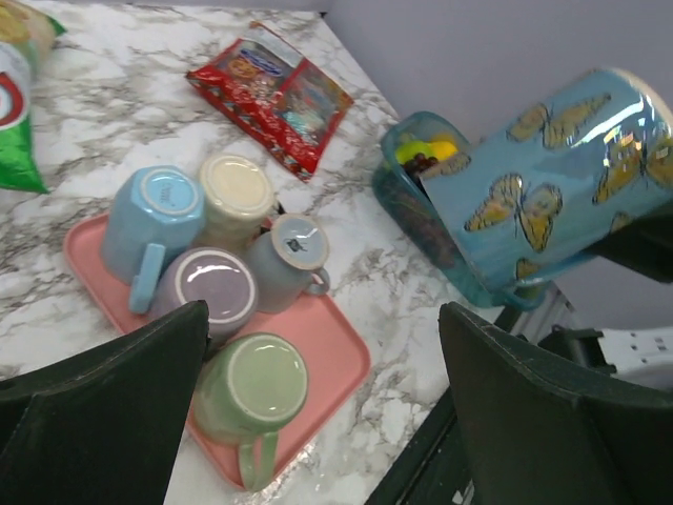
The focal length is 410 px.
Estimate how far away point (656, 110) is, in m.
0.188
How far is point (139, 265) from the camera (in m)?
0.367
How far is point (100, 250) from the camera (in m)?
0.392
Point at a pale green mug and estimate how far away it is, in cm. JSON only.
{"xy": [250, 391], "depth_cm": 32.6}
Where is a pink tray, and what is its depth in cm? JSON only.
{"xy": [334, 352], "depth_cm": 49.1}
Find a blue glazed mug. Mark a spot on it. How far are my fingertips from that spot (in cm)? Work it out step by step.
Where the fingertips would meet: at (321, 309), depth ≈ 14.9 cm
Blue glazed mug: at (158, 218), depth ≈ 33.0 cm
Ahead = object depth - fingertip depth = 33.0 - 14.9 = 18.1 cm
Right of the fingertips ≈ -13.9 cm
Down from the fingertips ≈ -5.0 cm
Total distance = sqrt(ahead^2 + right^2 + down^2) = sqrt(18.1^2 + (-13.9)^2 + (-5.0)^2) = 23.4 cm
